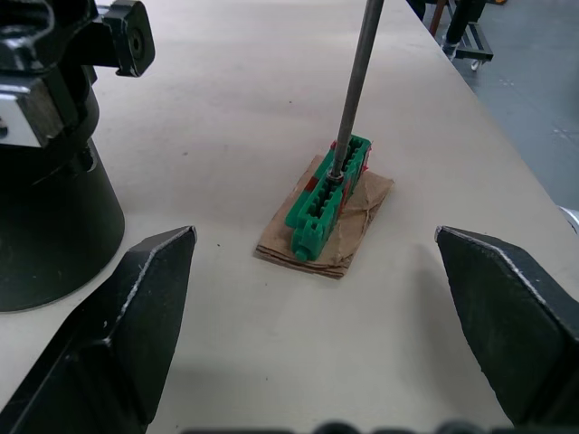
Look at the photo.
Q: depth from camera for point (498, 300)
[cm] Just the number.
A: 7.1
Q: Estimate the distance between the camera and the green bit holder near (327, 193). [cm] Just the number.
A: 10.3
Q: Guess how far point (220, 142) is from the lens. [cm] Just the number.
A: 14.1
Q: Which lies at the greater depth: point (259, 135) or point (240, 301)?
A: point (259, 135)
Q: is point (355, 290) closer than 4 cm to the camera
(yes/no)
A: No
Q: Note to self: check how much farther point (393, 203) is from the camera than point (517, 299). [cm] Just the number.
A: 5.5
